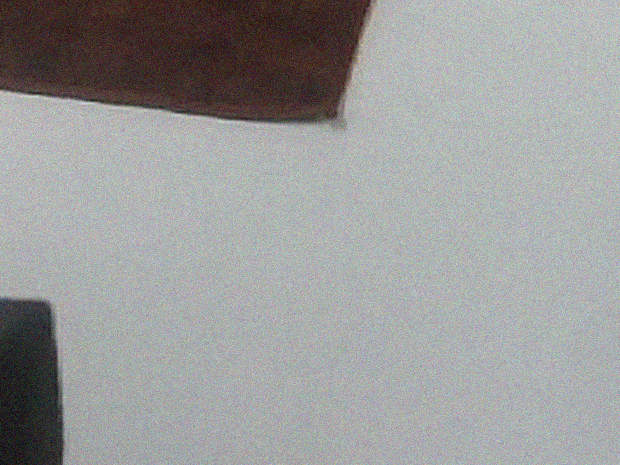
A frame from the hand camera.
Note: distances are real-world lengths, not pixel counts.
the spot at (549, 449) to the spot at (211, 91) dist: 18.8 cm
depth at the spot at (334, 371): 38.9 cm
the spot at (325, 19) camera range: 47.2 cm
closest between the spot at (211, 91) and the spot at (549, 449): the spot at (549, 449)
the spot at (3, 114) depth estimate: 45.8 cm
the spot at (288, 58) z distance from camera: 46.2 cm
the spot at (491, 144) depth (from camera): 43.3 cm
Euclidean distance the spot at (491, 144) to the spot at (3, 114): 19.0 cm
